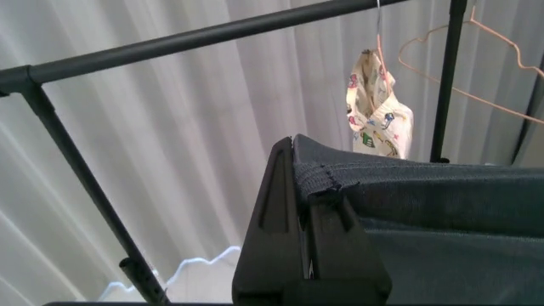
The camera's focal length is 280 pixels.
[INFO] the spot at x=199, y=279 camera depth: 1354mm
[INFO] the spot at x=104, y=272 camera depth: 1345mm
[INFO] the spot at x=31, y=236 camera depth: 1132mm
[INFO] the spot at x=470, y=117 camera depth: 1363mm
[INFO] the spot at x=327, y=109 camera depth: 1194mm
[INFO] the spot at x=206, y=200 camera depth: 1298mm
